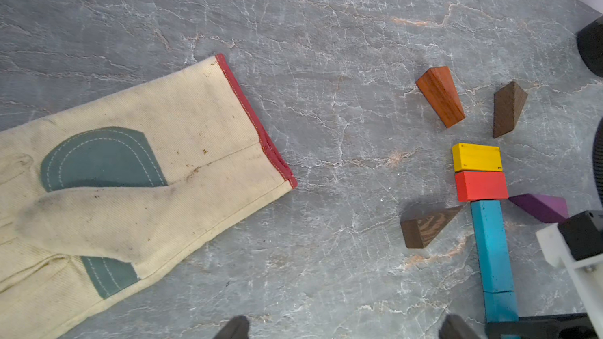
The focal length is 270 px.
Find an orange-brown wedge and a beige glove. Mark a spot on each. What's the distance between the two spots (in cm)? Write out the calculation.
Orange-brown wedge: pixel (440, 97), depth ≈ 30.9 cm
Beige glove: pixel (115, 197), depth ≈ 19.0 cm
Offset across the image ≈ 28.7 cm
Depth offset = 30.9 − 19.0 = 11.9 cm
Straight-line distance = √(offset across the image² + depth offset²) = √(28.7² + 11.9²) = 31.1 cm
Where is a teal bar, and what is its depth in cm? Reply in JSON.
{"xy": [493, 248], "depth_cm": 29.3}
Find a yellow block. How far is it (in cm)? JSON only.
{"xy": [477, 156], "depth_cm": 31.4}
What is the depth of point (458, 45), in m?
0.365
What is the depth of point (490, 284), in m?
0.286
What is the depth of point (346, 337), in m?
0.239
